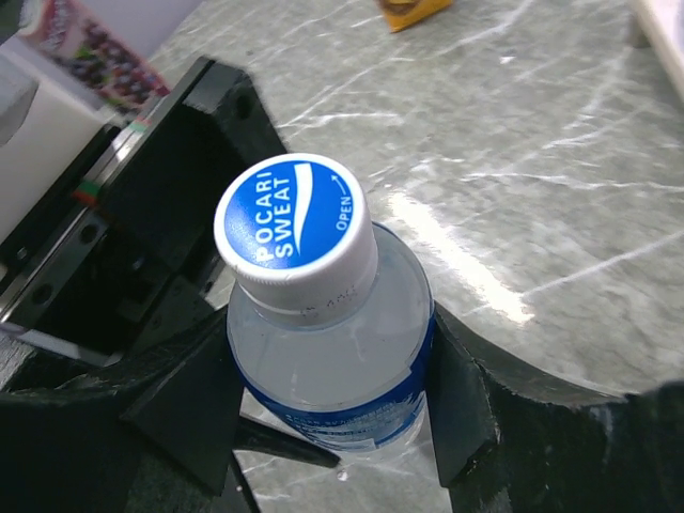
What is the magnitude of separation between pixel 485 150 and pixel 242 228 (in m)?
0.322

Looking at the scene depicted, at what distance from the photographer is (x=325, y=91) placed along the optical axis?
47.0 centimetres

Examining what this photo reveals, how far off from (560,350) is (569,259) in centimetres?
6.6

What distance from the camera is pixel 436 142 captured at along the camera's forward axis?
0.384 meters

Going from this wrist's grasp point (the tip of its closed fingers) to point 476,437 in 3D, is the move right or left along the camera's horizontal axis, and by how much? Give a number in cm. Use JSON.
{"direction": "right", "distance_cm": 2.8}

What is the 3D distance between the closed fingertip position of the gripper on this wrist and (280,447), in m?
0.057

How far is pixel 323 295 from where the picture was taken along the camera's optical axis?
8.3 cm

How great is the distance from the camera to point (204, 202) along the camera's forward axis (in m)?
0.148

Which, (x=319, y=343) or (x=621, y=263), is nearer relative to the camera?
(x=319, y=343)

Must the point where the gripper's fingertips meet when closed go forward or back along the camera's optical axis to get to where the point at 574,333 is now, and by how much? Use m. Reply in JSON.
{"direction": "forward", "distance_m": 0.133}

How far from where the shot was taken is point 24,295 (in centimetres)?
10.5

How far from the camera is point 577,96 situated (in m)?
0.343

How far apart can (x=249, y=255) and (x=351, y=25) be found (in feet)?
1.626

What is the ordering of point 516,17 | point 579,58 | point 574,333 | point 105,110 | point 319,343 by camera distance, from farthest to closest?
point 105,110 → point 516,17 → point 579,58 → point 574,333 → point 319,343

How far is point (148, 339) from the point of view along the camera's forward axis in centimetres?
13.5

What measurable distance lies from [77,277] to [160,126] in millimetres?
48

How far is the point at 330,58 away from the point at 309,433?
46.0cm

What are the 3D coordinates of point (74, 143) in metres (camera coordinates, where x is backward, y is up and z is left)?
(-0.112, 0.030, 0.074)

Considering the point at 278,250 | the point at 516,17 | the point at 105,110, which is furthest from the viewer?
the point at 105,110

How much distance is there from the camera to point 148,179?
0.124m

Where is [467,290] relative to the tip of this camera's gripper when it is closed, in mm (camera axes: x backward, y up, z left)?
(-174, -9, -96)

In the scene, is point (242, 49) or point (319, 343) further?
point (242, 49)

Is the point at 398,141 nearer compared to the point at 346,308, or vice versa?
the point at 346,308

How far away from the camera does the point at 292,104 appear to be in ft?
1.593

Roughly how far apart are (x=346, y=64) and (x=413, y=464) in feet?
1.330

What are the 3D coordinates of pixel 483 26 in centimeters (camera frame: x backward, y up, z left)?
(-41.0, 22.5, -13.2)

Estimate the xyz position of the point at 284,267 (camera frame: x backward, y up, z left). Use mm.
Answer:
(-77, -2, 12)
